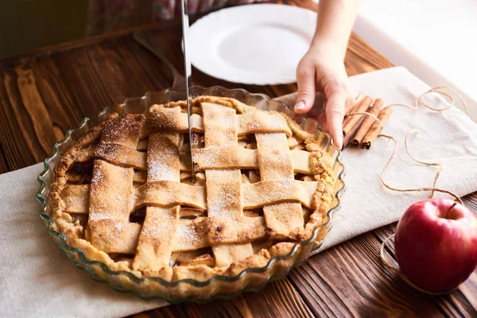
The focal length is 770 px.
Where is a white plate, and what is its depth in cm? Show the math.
Location: (251, 42)
Endpoints: (189, 50), (312, 36)
Span in pixels = √((312 − 189)² + (50 − 36)²) = 124 px
Physical span ≈ 15.9 cm
Distance = focal length × physical span ÷ span in pixels = 770 × 15.9 ÷ 124 = 98.7 cm
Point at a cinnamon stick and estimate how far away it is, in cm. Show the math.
Location: (367, 122)
Endpoints: (353, 145), (381, 99)
Span in pixels = √((381 − 353)² + (145 − 99)²) = 54 px
Physical span ≈ 6.1 cm
Distance = focal length × physical span ÷ span in pixels = 770 × 6.1 ÷ 54 = 87.0 cm
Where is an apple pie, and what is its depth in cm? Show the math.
Location: (182, 208)
Endpoints: (48, 201), (332, 177)
Span in pixels = √((332 − 48)² + (201 − 177)²) = 285 px
Physical span ≈ 27.8 cm
Distance = focal length × physical span ÷ span in pixels = 770 × 27.8 ÷ 285 = 75.1 cm
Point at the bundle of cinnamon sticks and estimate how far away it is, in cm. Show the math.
Location: (364, 122)
Endpoints: (344, 148), (379, 98)
Span in pixels = √((379 − 344)² + (148 − 98)²) = 61 px
Physical span ≈ 6.7 cm
Distance = focal length × physical span ÷ span in pixels = 770 × 6.7 ÷ 61 = 84.6 cm
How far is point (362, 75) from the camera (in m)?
0.948
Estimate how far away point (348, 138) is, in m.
0.850
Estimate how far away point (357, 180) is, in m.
0.808
